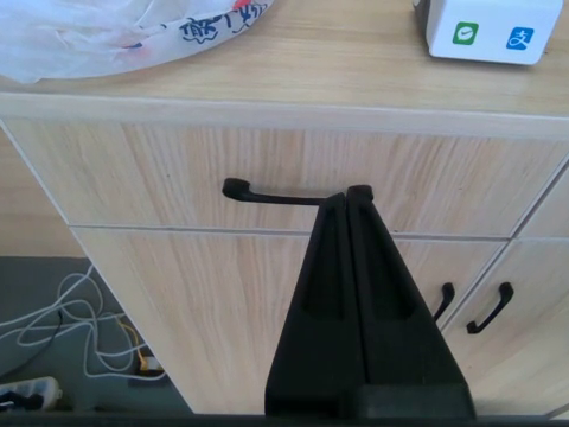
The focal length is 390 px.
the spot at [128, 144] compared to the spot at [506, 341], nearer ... spot at [128, 144]
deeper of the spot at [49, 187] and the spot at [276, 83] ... spot at [49, 187]
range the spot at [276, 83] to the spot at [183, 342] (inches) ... 18
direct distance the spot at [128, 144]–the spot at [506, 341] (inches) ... 24
